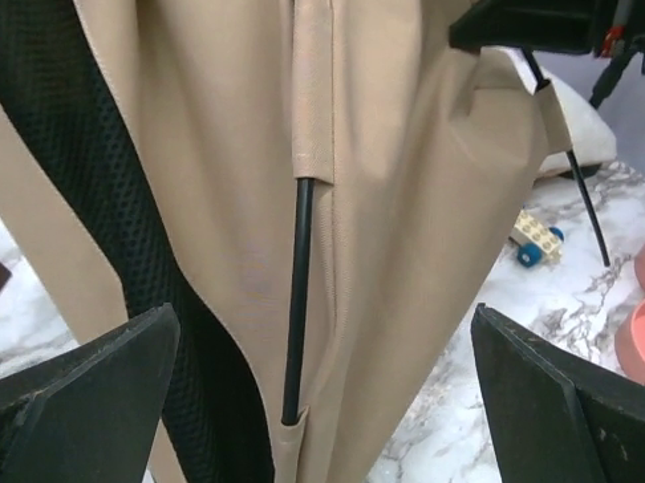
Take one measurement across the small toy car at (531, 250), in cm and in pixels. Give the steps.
Actual size: about 5.6 cm
Opposite edges: (523, 265), (545, 226)
Size in the image = sqrt((545 - 523)^2 + (265 - 226)^2) = 45 px
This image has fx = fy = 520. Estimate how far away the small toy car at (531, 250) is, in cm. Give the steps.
Depth = focal length * actual size / size in the image = 520 * 5.6 / 45 = 64.7 cm
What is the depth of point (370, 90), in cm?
23.0
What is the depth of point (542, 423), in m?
0.098
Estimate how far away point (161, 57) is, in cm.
24.0
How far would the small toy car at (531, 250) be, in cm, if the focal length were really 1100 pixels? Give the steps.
Depth = focal length * actual size / size in the image = 1100 * 5.6 / 45 = 136.9 cm
